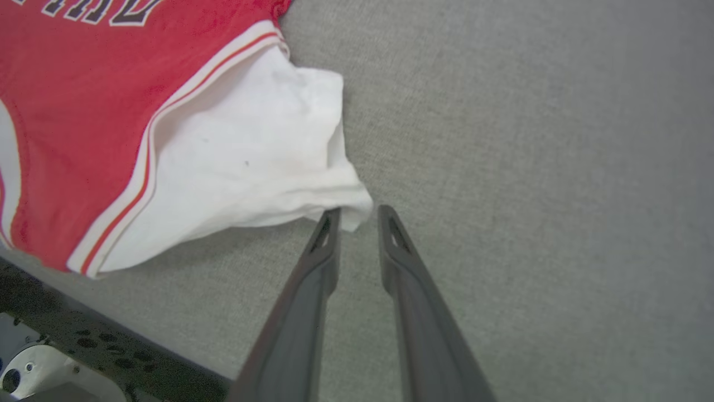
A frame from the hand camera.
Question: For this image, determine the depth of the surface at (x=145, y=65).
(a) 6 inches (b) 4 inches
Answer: a

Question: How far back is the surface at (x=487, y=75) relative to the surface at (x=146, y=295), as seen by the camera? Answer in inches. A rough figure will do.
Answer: 1 inch

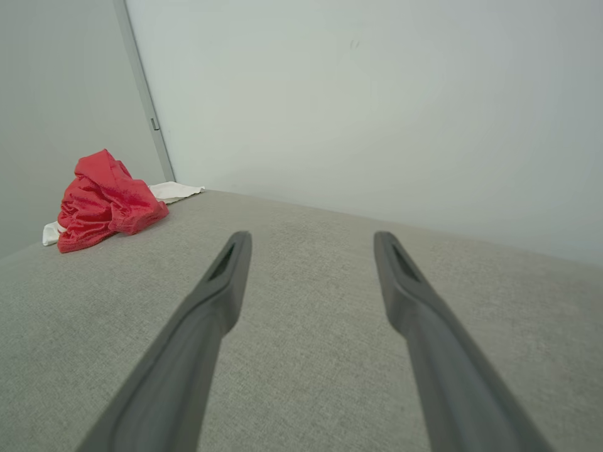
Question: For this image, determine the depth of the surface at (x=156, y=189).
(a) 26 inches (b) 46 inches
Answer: a

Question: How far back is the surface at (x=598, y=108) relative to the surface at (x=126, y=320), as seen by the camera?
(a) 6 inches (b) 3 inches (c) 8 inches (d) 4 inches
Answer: d

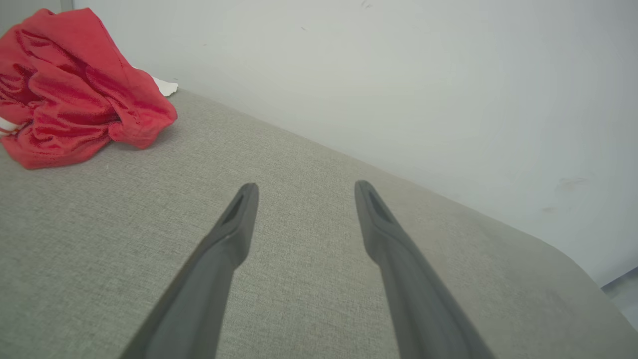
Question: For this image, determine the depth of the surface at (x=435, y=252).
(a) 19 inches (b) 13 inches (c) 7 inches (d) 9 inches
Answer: b

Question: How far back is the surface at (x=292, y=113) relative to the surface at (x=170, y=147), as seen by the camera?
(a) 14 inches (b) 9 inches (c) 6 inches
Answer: a

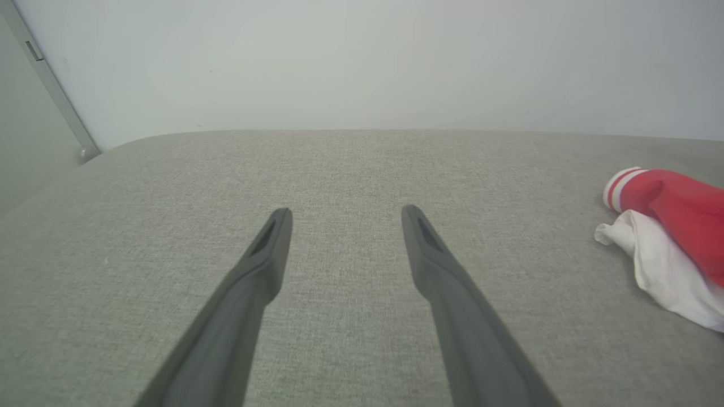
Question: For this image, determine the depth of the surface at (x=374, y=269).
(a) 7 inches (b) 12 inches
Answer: a

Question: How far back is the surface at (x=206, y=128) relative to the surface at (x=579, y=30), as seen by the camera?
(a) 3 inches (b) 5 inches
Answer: b

